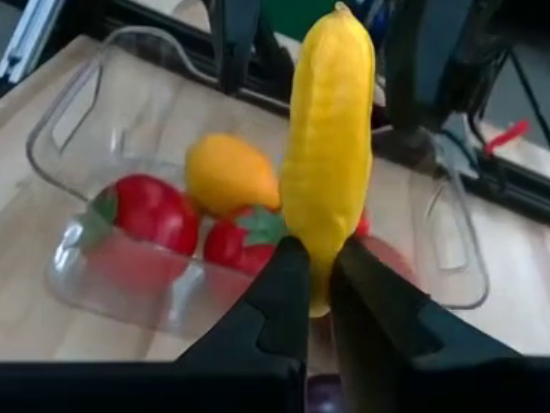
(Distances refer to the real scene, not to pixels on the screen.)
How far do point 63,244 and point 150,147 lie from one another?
122mm

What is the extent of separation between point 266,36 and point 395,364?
1.425 ft

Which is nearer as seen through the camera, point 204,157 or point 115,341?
point 115,341

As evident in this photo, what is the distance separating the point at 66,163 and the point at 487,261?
37.7cm

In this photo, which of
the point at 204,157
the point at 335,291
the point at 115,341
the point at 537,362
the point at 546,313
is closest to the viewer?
the point at 537,362

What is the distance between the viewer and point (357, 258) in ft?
0.309

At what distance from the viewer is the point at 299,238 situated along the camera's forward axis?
0.338 feet

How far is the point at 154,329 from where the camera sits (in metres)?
0.302

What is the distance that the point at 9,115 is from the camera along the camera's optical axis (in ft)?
1.236

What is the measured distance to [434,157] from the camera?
1.697 feet

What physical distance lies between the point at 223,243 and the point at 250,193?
61mm

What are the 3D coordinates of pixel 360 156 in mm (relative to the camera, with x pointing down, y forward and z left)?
(-10, 99, -18)

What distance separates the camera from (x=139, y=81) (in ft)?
1.528

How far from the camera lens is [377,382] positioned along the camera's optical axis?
7.4 centimetres

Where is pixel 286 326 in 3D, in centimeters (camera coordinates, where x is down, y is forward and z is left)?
(1.6, 6.8, -0.2)

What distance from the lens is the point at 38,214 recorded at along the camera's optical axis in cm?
32.7

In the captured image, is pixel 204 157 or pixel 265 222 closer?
pixel 265 222
